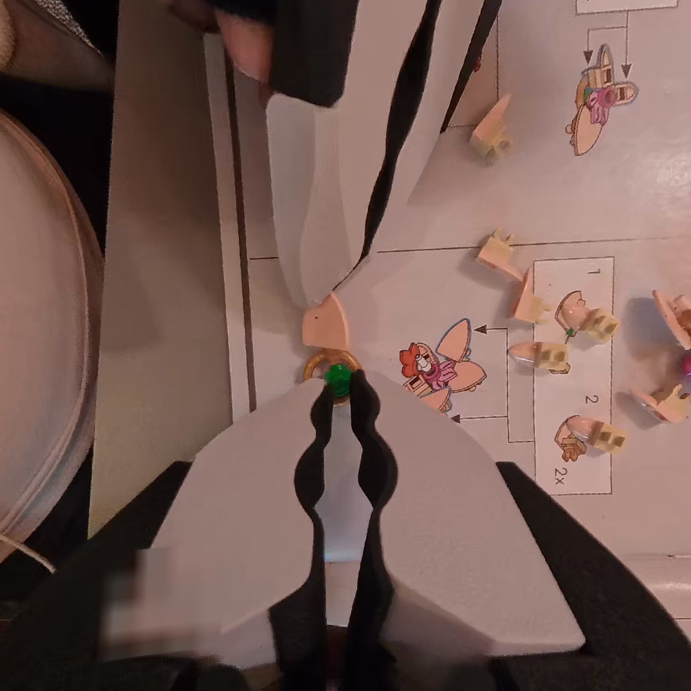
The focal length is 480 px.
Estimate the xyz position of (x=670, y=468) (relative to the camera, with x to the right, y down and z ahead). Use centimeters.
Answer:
(10.4, 4.1, 15.0)

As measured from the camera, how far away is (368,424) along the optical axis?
0.111m

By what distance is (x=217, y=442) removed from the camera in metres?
0.098

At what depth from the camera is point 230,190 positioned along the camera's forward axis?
0.161 meters

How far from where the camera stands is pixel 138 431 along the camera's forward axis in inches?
6.22

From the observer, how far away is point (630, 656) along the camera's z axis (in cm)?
5.6

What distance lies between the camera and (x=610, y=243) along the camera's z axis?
0.155 m

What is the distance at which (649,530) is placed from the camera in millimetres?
149

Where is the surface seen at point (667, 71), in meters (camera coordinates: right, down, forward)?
(0.095, -0.077, 0.156)

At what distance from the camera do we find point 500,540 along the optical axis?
0.242 feet

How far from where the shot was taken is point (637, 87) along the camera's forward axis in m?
0.157

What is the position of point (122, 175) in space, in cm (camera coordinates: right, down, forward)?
(-7.0, -5.0, 16.2)
